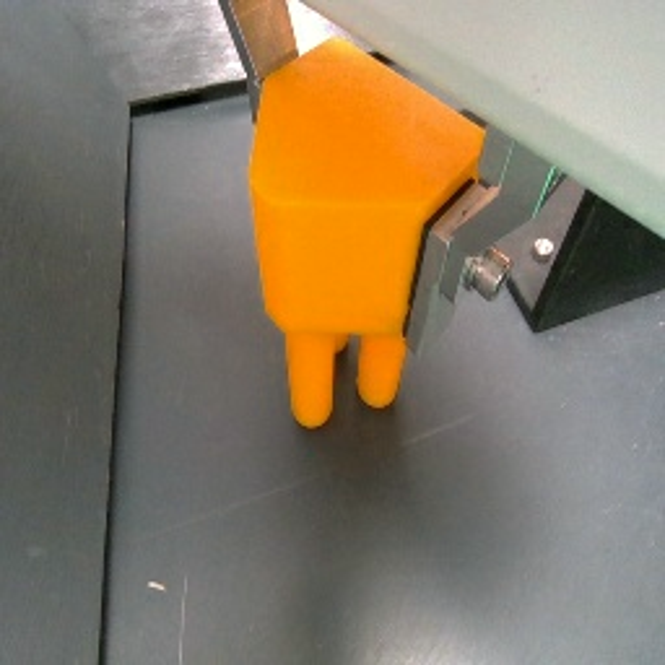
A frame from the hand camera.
(1) Guess how far point [411, 588] is from the lens. Report lengths in cm.
Solution: Approximately 15.4 centimetres.
(2) Of point [588, 396] and point [133, 40], which is a longer way from the camera?
Solution: Point [133, 40].
(3) From the camera's viewpoint, is point [27, 357] closer in than point [632, 274]?
Solution: Yes.
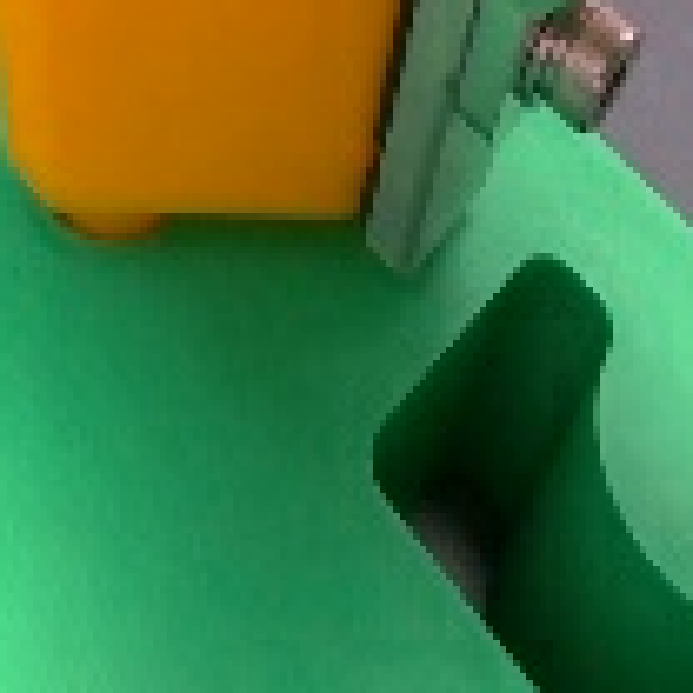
(4) Guess how far point [323, 336] is from the lens. Report lengths in cm.
Solution: Approximately 13.8 centimetres.
(5) Of point [163, 563] and point [589, 216], which is a longer way from the camera?
Solution: Point [589, 216].
